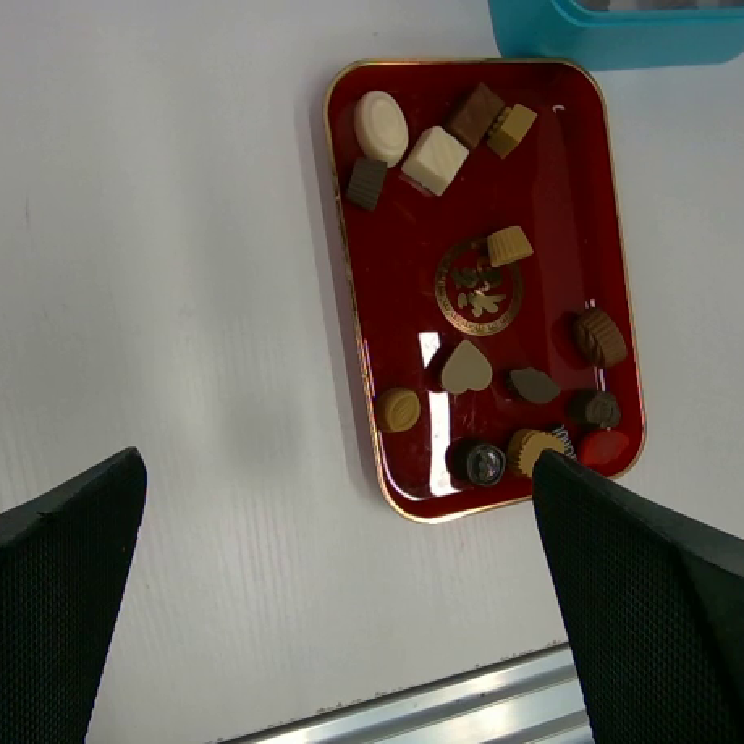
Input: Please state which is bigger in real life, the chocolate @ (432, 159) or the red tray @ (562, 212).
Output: red tray
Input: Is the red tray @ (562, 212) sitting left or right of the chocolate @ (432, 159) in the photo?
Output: right
